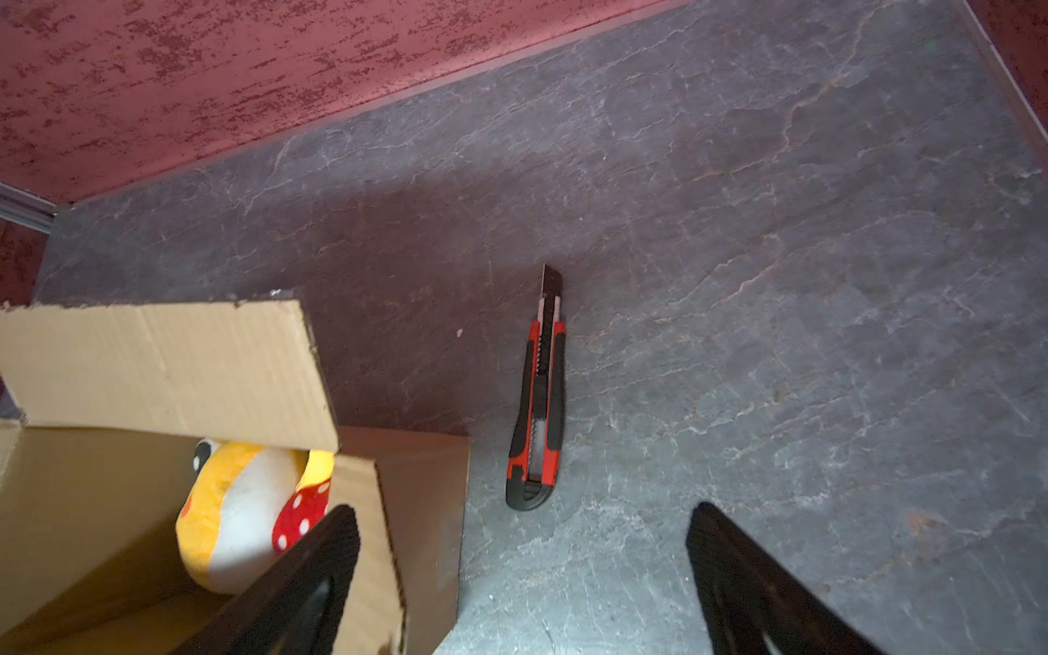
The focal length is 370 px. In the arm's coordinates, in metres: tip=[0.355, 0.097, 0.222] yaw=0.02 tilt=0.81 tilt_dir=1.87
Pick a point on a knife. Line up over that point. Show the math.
Knife: pixel (539, 397)
Going straight down, the gripper lands at: (589, 470)
Gap right in the picture ≈ -0.035 m
Gap up in the picture ≈ 0.053 m
Picture right, in the arm's axes = (cos(yaw), sin(yaw)) = (cos(0.02), sin(0.02)) = (1.000, 0.020)
Picture up, in the arm's axes = (-sin(yaw), cos(yaw)) = (-0.020, 1.000)
Move = gap right × picture right + gap up × picture up = -0.035 × (1.000, 0.020) + 0.053 × (-0.020, 1.000) = (-0.036, 0.052) m
Goal = tip + move = (0.355, 0.097) + (-0.036, 0.052) = (0.319, 0.149) m
Length of the move = √((-0.036)² + 0.052²) = 0.063 m
Lined up to begin with (within 0.02 m)? 0.063 ≥ 0.02, so no
